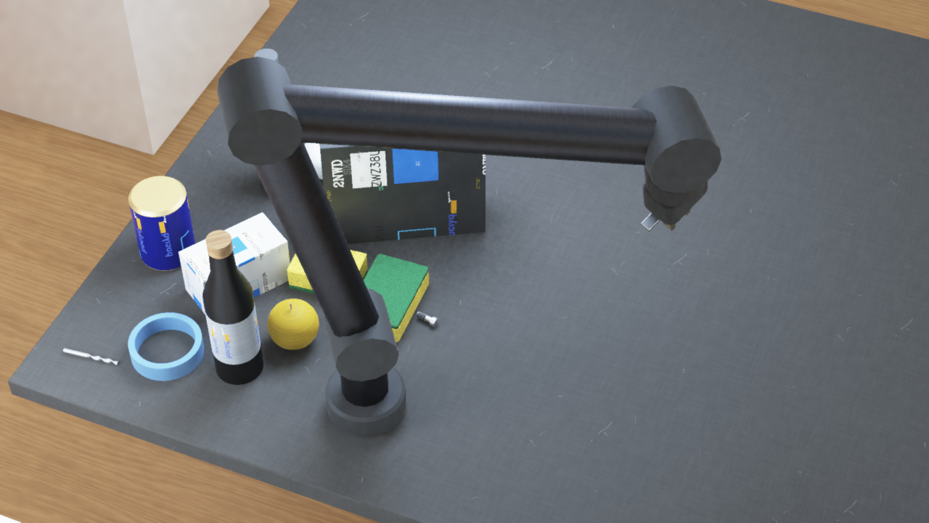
The point at (663, 153) lies at roughly 1.67 m from the camera.
The estimated distance from the point at (717, 246) to the can seen at (161, 221) is 0.73 m.
Of the can seen at (161, 221) and the point at (561, 109), the lower depth value goes to the point at (561, 109).
The camera sees the point at (717, 246) at a depth of 2.25 m.
The distance between the lens and the box seen at (403, 192) is 2.20 m.
Comparing the point at (197, 269) and the point at (840, 88), the smaller distance from the camera belongs to the point at (197, 269).
The estimated depth of the point at (375, 220) from the camera is 2.23 m.
